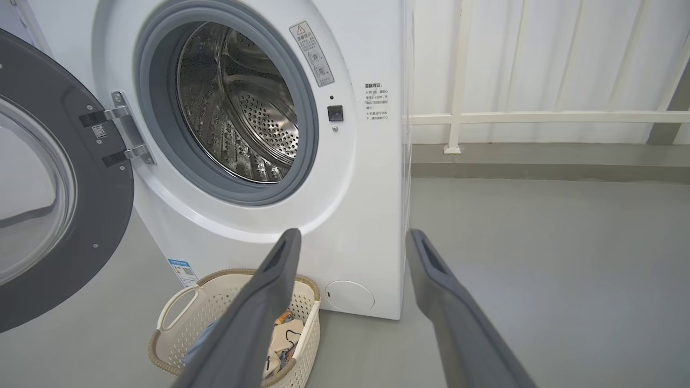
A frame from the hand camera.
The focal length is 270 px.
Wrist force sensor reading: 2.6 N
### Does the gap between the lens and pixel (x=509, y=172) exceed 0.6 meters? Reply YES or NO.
YES

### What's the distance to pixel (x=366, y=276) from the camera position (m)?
0.500 meters

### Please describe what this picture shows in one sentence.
A gripper is positioned in front of a white front-loading washing machine, with a laundry basket holding some fabric items on the grey floor beside it.

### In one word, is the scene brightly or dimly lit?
Brightly

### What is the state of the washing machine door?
The washing machine door is open.

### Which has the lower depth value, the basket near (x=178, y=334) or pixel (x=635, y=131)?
The basket near (x=178, y=334)

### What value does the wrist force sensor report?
2.6 N

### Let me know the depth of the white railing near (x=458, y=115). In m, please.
1.035 meters

